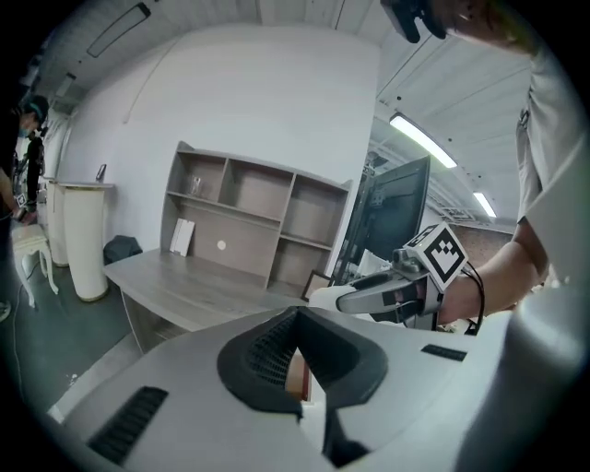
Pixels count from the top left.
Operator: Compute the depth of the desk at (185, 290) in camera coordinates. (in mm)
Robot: The desk at (185, 290) sits about 436 millimetres away.
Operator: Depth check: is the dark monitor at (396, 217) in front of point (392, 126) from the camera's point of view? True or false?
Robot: true
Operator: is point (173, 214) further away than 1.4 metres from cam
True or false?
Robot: false
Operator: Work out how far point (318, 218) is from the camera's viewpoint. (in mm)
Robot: Somewhere near 738 millimetres.
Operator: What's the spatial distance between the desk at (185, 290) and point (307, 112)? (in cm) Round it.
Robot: Best guess: 106 centimetres.
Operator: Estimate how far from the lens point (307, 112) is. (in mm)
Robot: Close to 628 millimetres.
